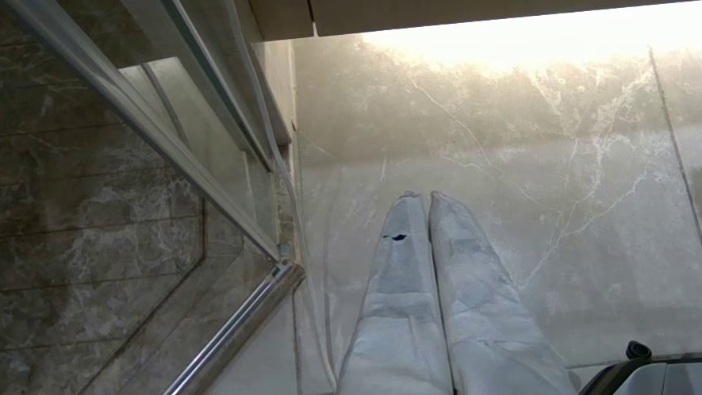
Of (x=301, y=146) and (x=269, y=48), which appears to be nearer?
(x=269, y=48)

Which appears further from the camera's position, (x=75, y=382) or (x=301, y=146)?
(x=301, y=146)

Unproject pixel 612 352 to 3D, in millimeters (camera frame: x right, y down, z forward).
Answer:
(199, 118, 375)

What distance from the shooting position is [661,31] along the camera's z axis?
0.452m

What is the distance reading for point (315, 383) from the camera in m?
0.380

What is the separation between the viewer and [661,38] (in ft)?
1.478

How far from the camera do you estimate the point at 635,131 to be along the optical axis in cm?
42.8

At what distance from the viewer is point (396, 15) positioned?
0.335 meters

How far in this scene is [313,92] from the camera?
46.4cm

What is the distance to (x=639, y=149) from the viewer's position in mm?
423

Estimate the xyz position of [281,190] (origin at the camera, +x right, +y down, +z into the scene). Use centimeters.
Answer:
(-5.5, -0.5, 41.7)

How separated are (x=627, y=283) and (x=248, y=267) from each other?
0.964 feet

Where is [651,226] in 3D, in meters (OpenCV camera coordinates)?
(0.242, 0.023, 0.402)

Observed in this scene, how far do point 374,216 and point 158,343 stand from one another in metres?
0.189

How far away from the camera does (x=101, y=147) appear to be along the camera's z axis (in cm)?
43.8

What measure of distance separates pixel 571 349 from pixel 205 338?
0.900 ft

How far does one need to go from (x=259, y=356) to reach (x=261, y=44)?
22.1 cm

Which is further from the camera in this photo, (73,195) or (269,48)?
(73,195)

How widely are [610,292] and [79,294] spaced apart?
15.96 inches

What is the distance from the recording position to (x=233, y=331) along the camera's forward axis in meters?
0.377

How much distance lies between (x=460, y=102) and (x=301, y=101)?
5.43 inches
